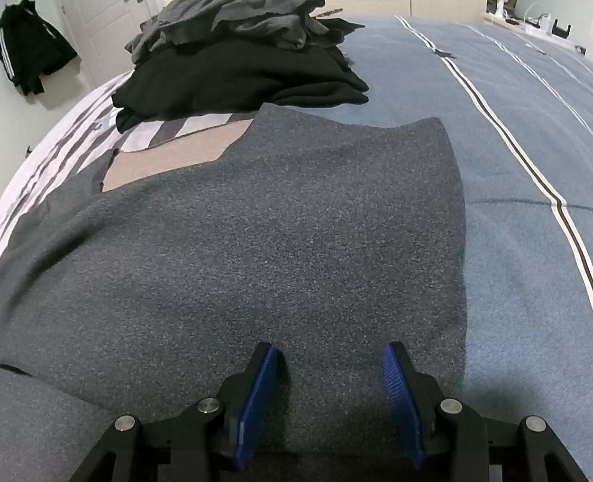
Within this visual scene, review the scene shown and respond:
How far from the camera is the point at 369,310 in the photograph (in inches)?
4.71

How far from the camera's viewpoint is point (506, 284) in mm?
125

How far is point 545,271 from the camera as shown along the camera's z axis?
0.12 m

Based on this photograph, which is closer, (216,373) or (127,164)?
(216,373)

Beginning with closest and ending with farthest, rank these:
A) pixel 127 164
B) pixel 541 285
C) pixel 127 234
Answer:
pixel 541 285 → pixel 127 234 → pixel 127 164

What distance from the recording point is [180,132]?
292mm

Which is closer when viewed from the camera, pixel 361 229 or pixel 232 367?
pixel 232 367

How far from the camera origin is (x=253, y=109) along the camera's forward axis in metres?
0.29

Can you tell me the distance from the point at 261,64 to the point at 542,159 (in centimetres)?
29.3

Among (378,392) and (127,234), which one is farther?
(127,234)

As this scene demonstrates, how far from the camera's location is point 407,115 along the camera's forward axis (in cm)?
25.3

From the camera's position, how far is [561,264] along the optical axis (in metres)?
0.12

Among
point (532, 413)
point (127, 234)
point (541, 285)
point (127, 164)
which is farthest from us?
point (127, 164)

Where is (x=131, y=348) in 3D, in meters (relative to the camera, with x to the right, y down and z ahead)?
(-0.082, 0.049, 0.121)

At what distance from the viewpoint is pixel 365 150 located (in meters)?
0.17

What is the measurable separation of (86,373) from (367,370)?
143 millimetres

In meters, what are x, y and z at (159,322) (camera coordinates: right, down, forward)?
(-0.067, 0.037, 0.127)

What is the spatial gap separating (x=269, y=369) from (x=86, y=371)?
0.348ft

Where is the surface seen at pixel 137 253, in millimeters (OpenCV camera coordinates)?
(-93, 5, 154)

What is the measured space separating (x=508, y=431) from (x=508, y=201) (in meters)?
0.16

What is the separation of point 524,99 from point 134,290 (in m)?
0.43

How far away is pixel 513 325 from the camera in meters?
0.11

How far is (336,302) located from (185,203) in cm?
10.9
